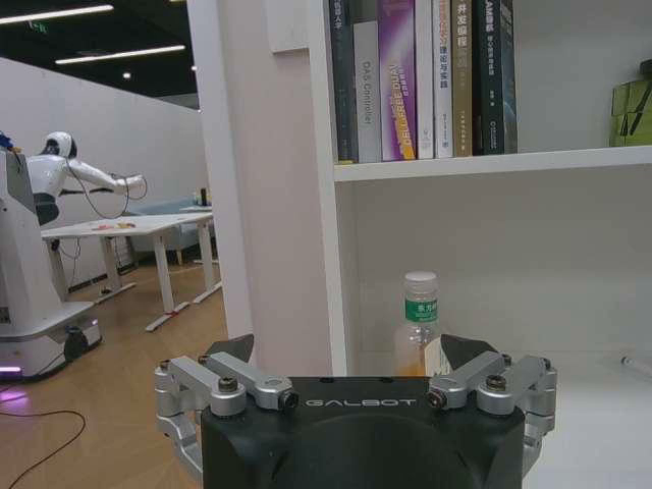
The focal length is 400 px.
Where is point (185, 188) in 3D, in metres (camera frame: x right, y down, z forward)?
(-1.821, -0.832, 5.243)

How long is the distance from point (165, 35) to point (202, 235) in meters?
3.003

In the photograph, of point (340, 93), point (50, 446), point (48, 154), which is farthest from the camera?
point (48, 154)

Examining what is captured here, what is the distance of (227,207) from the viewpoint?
0.741m

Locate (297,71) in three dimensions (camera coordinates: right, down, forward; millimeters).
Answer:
(-51, -303, 681)

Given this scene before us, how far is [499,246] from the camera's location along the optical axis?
0.690 meters

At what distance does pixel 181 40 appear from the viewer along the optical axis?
198.91 inches

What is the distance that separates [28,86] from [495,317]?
13.887 ft

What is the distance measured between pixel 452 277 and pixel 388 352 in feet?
0.579

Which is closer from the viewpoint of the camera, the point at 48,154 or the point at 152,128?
the point at 48,154

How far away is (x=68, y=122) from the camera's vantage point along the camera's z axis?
3784mm

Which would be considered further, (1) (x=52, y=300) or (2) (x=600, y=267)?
(1) (x=52, y=300)

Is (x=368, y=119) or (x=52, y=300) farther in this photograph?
(x=52, y=300)

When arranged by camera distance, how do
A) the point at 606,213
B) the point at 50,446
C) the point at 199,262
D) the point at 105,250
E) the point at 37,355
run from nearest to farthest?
1. the point at 606,213
2. the point at 50,446
3. the point at 37,355
4. the point at 105,250
5. the point at 199,262

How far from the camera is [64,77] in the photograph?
3.773m

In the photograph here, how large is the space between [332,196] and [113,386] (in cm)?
214.3

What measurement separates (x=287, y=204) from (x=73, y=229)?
297.9 cm

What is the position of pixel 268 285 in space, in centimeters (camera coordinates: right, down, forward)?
(-11.3, 6.0, 77.7)

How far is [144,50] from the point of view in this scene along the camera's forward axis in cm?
506.6

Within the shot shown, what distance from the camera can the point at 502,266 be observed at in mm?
698

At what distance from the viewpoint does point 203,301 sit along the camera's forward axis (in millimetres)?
3367

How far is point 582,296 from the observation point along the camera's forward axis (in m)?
0.693

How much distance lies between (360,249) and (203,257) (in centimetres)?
316.7
